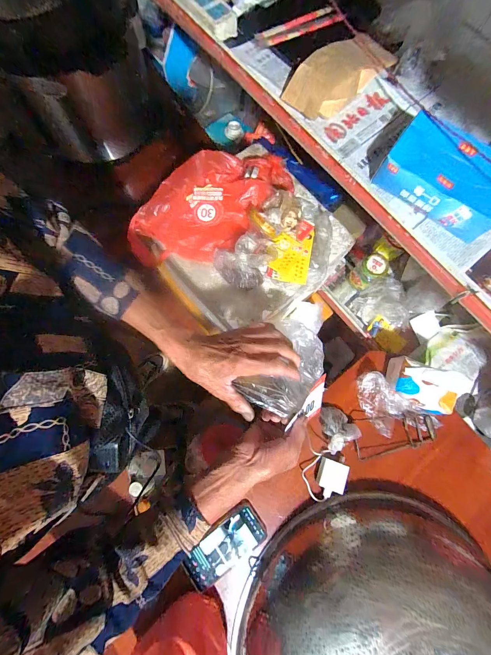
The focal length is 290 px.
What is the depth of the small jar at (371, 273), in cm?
77.0
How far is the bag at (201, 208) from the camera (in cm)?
53.5
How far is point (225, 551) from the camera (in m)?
0.581
